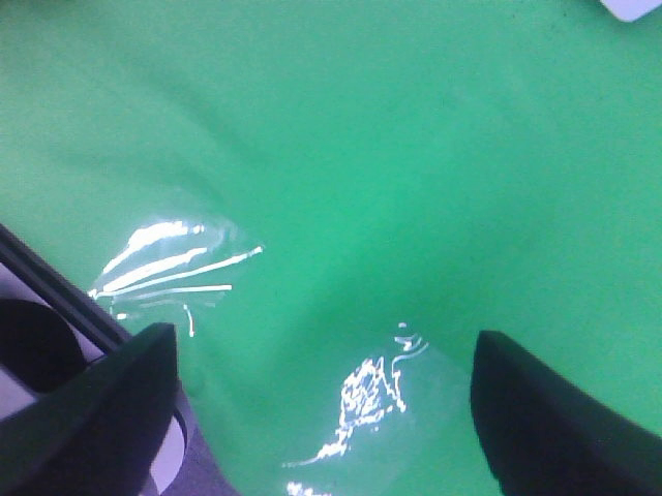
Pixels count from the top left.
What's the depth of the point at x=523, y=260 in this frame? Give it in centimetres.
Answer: The camera is separated from the point at x=523, y=260 by 30.1 cm.
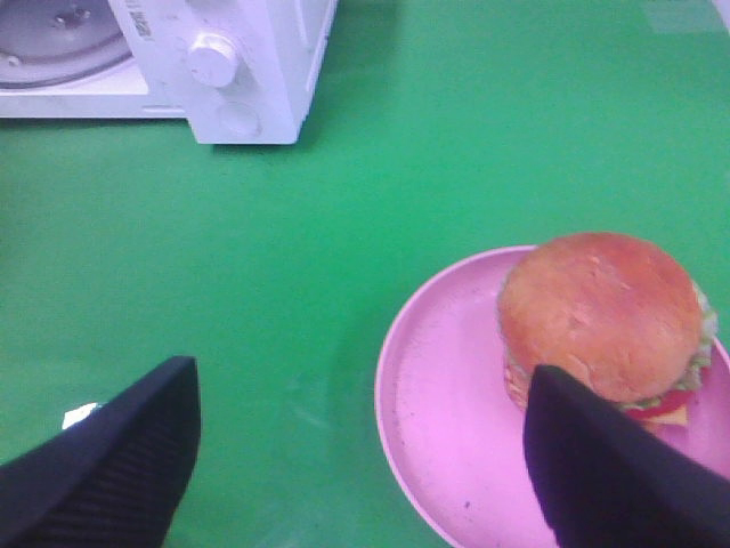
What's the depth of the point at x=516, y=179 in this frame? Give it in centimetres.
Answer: The camera is separated from the point at x=516, y=179 by 47.5 cm.
